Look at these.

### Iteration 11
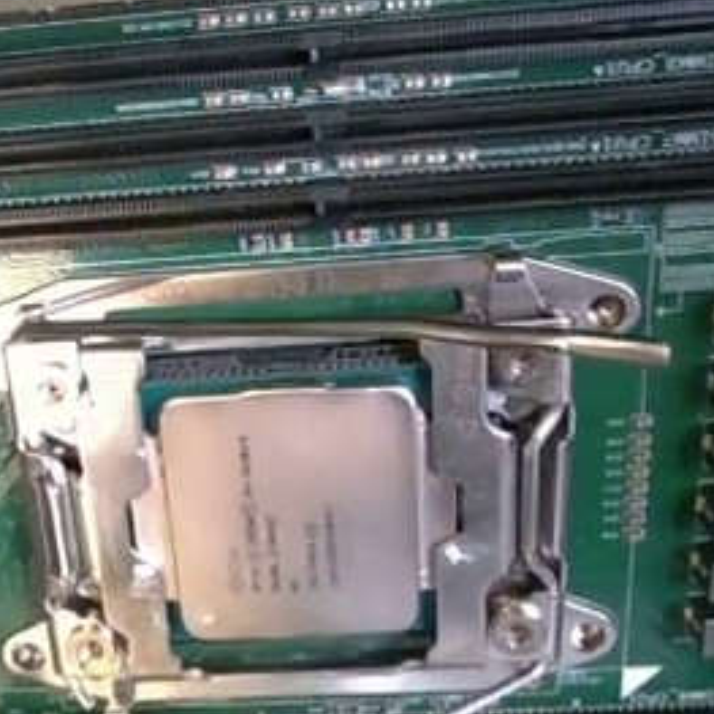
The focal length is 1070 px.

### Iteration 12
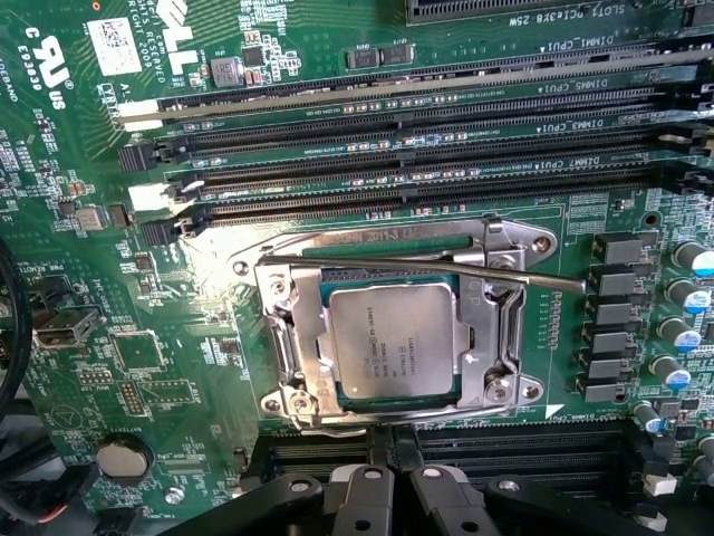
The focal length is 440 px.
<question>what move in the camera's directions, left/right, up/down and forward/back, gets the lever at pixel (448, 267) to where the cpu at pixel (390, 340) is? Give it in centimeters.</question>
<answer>Left by 1.7 centimetres, then down by 2.4 centimetres, then forward by 1.0 centimetres.</answer>

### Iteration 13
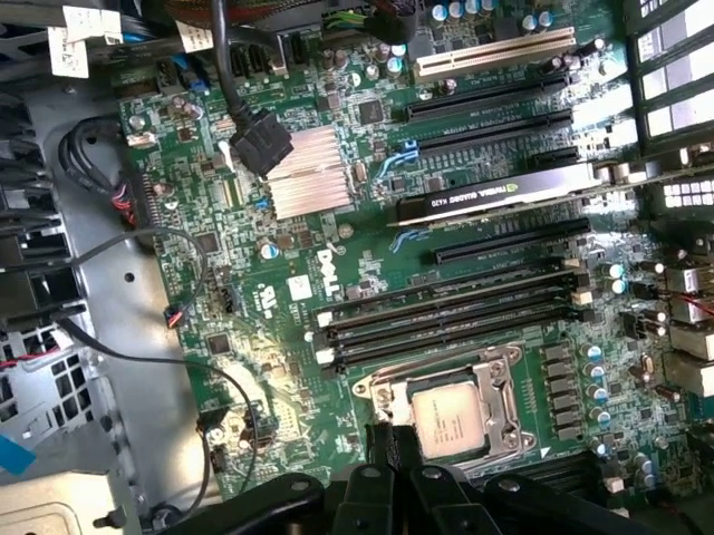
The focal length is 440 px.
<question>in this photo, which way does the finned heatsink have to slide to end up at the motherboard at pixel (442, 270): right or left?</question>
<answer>Right.</answer>
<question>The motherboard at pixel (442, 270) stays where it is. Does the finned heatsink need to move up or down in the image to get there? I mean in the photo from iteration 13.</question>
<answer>Down.</answer>
